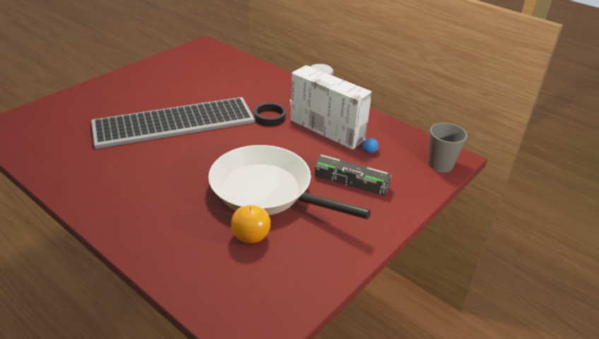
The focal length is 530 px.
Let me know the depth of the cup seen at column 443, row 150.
The image puts the cup seen at column 443, row 150 at a depth of 1.32 m.
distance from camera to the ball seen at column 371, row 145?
In this image, the depth of the ball seen at column 371, row 145 is roughly 1.40 m.
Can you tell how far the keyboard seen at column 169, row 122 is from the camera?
From the lens, the keyboard seen at column 169, row 122 is about 1.48 m away.
